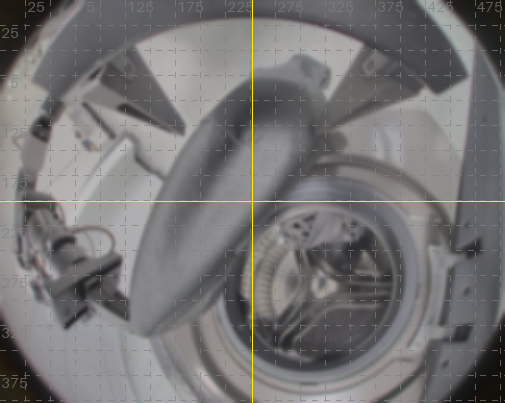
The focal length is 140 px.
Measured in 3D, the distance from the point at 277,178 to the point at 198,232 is 6 cm.
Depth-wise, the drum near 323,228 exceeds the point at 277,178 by 26 cm.
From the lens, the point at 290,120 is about 9 cm away.
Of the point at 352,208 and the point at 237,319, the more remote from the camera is the point at 352,208.
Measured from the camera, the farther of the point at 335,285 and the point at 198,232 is the point at 335,285.
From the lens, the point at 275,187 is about 9 cm away.
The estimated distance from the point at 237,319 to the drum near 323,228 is 30 cm.
